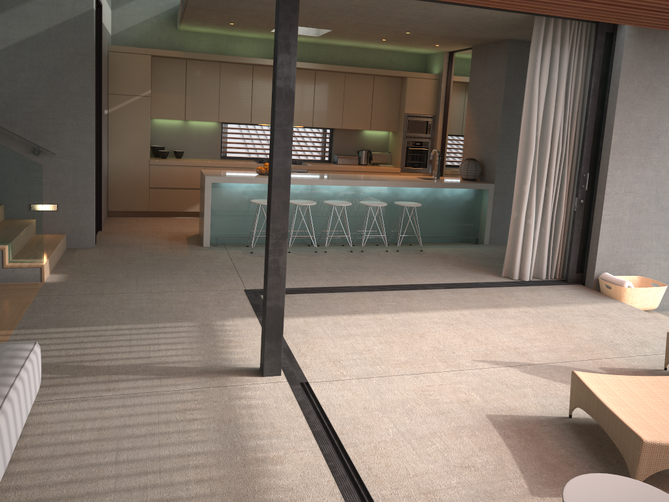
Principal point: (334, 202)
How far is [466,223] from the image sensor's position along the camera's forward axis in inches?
337

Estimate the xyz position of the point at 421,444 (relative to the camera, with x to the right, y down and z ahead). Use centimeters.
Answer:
(47, 132, 315)

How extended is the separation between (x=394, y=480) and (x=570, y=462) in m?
0.99

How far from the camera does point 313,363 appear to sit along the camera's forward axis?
411 cm

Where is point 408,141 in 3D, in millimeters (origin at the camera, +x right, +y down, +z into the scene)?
(1300, -1069, 10119)

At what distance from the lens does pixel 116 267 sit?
614cm

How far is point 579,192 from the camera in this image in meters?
6.48

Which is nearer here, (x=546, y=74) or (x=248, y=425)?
(x=248, y=425)

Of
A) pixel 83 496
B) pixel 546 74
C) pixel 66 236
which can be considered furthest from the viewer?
pixel 66 236

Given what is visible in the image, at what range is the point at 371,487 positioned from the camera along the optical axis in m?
2.75

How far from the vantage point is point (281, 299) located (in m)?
3.75

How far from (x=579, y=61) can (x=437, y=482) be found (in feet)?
17.0

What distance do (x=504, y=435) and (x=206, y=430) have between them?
5.48 ft

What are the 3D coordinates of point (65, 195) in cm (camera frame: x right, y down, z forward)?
(-314, -9, 674)

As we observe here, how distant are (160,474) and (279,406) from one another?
859mm

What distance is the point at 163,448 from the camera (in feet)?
9.63

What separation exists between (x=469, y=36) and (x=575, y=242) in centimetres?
330

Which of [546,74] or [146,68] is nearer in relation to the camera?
[546,74]

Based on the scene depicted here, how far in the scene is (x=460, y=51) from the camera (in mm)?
9642

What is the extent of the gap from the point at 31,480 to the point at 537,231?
548 centimetres

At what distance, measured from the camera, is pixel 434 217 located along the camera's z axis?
838 centimetres

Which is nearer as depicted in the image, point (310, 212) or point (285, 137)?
point (285, 137)

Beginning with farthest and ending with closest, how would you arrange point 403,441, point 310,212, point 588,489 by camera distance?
point 310,212 > point 403,441 > point 588,489
